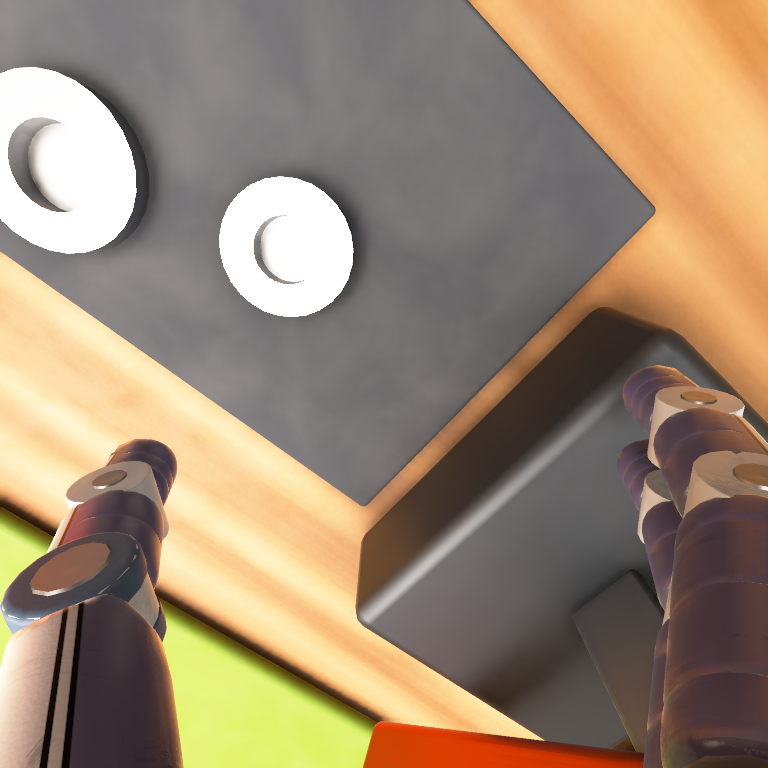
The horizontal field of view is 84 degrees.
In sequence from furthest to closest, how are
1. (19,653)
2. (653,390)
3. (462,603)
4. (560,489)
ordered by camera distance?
(462,603), (560,489), (653,390), (19,653)

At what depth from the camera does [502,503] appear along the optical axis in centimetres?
16.8

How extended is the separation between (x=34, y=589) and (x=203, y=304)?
14.7 cm

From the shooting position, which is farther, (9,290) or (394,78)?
(9,290)

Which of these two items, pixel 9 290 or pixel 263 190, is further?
pixel 9 290

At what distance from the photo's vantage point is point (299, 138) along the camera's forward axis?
0.567ft

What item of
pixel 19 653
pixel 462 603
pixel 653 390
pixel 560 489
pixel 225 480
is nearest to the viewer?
pixel 19 653

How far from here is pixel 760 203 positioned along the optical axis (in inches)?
7.27

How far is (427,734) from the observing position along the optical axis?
20.1 cm

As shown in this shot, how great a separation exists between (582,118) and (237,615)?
32.3 cm

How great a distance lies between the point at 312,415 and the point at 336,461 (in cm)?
2.9

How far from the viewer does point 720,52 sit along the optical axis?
0.167m

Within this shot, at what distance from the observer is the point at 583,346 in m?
0.181

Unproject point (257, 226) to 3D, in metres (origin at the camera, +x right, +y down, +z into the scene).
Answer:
(-0.052, -0.065, 0.175)

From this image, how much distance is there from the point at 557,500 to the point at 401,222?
5.17 inches

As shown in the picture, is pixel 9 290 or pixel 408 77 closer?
pixel 408 77

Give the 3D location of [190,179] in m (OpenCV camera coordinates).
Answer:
(-0.081, -0.086, 0.178)

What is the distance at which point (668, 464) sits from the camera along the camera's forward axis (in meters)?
0.084

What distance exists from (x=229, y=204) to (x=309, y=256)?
0.039 meters

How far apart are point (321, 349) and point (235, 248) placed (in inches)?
2.26

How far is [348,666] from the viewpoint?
28.3cm

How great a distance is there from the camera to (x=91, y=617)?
64 mm

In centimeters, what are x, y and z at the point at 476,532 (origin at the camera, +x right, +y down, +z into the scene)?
(3.8, 6.0, 17.3)
